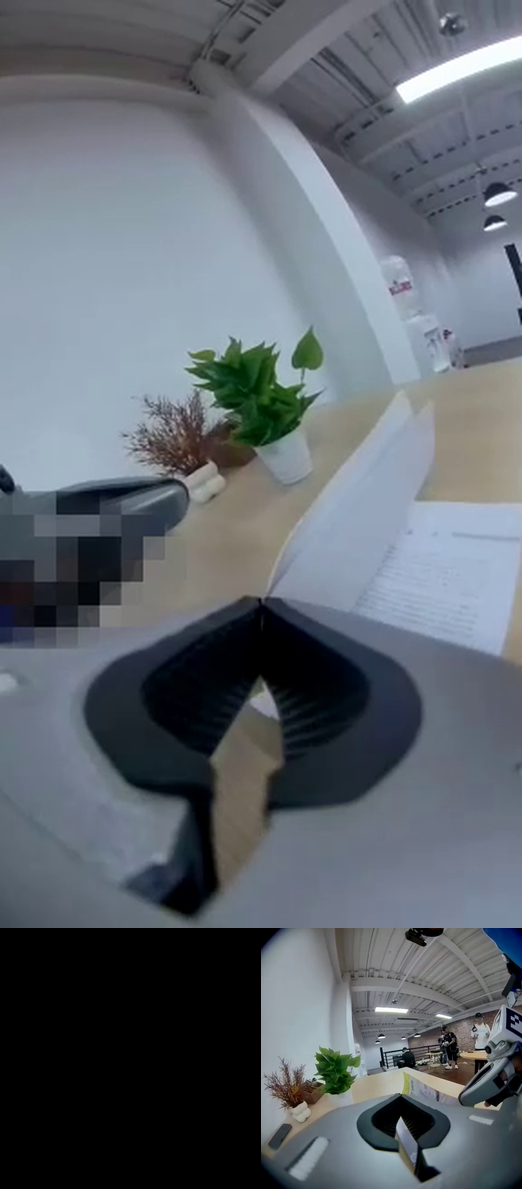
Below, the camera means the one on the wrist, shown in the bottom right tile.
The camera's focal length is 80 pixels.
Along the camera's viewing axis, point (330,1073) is 0.28 metres out.
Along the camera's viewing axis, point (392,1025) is 4.84 metres out.
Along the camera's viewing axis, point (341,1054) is 1.19 metres out.
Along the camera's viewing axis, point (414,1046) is 5.11 metres out.
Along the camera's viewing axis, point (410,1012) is 3.75 metres out.
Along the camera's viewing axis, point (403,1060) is 2.90 metres out.
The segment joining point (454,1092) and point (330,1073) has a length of 0.57 metres.
